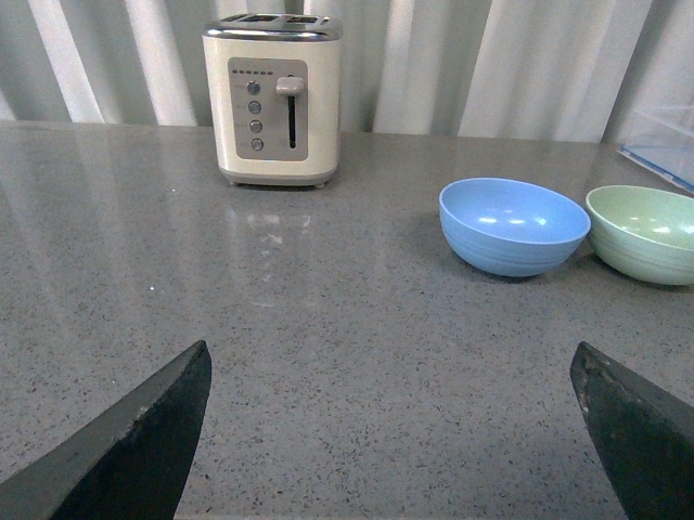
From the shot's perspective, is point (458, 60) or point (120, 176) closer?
point (120, 176)

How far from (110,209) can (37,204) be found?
0.089m

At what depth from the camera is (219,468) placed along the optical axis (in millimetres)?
230

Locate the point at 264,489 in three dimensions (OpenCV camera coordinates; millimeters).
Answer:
(-42, 114, 221)

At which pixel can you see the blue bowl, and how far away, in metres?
(512, 226), 0.444 metres

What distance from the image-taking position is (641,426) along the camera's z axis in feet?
0.261

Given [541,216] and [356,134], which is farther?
[356,134]

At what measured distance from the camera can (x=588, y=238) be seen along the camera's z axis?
0.413m

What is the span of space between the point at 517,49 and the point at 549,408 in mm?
641

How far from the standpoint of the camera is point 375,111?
75.7 centimetres

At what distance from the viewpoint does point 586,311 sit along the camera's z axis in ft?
1.175

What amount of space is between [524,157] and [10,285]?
691 mm

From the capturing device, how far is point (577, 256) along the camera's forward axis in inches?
16.98

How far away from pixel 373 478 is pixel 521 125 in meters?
0.732

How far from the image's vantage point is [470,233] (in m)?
0.358

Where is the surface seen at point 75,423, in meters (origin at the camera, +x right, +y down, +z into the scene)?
(-0.158, 0.091, 0.249)

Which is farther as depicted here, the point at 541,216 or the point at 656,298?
the point at 541,216

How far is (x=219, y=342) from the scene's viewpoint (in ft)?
1.015
